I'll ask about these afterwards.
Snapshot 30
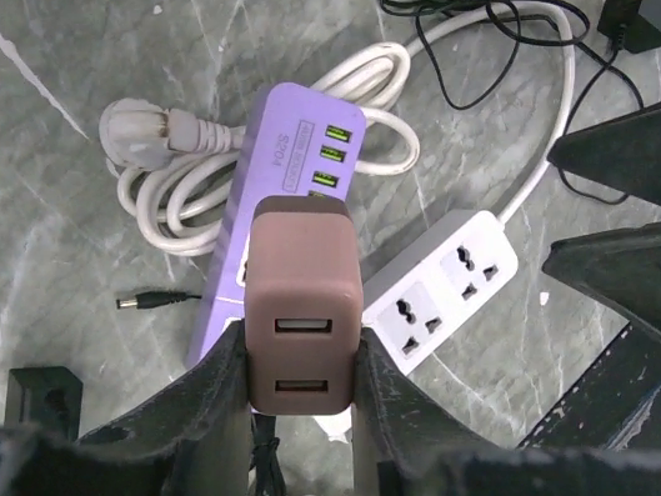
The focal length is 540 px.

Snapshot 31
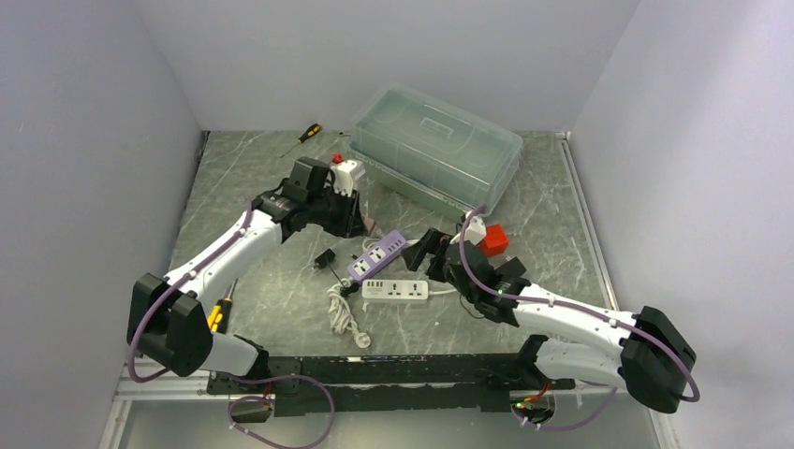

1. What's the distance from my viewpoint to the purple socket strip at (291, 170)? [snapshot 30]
24.8 centimeters.
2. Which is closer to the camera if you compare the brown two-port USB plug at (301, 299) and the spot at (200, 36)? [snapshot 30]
The brown two-port USB plug at (301, 299).
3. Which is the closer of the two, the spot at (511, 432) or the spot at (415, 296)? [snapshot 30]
The spot at (415, 296).
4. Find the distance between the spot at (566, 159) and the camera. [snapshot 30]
26.0 centimeters.
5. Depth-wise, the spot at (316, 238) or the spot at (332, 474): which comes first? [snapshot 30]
The spot at (332, 474).
